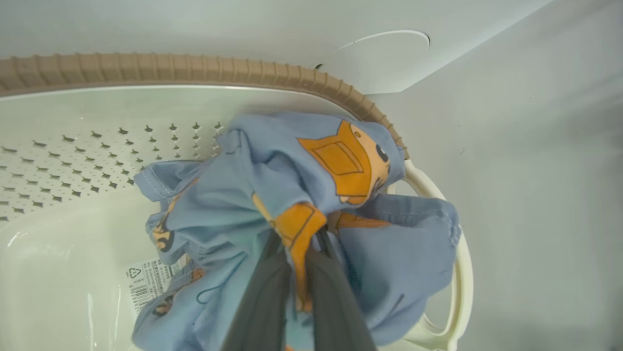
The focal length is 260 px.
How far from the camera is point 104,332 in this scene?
0.185 m

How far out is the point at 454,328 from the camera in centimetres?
13.8

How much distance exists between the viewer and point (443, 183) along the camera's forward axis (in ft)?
1.200

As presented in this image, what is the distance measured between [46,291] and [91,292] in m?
0.030

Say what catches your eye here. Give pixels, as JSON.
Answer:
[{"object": "cream perforated basket", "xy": [124, 69]}, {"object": "light blue cartoon-print clothes", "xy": [264, 182]}]

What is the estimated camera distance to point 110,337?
0.186 metres

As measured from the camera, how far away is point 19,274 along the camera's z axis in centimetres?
17.0

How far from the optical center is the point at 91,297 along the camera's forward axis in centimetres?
18.2

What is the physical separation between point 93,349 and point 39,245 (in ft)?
0.279

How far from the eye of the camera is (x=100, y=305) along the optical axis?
0.184 meters

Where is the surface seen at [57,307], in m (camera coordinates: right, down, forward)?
(-0.180, 0.094, 0.176)

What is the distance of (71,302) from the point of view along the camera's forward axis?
179 millimetres

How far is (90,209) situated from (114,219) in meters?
0.018

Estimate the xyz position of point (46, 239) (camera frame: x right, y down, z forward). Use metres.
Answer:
(-0.187, 0.045, 0.176)
